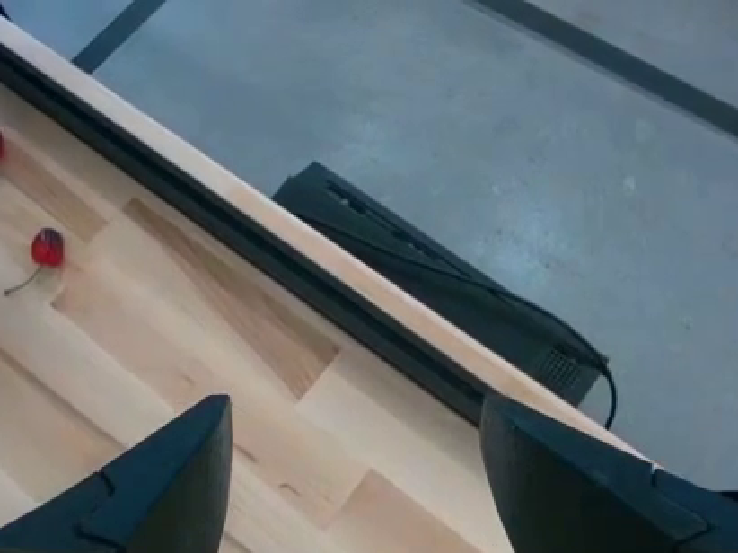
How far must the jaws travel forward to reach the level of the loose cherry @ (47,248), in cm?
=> 25.7
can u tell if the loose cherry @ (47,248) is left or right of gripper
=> left
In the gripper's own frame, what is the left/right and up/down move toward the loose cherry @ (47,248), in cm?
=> left 17.9 / down 3.0
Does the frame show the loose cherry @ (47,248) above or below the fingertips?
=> above
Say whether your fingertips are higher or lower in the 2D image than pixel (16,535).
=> higher
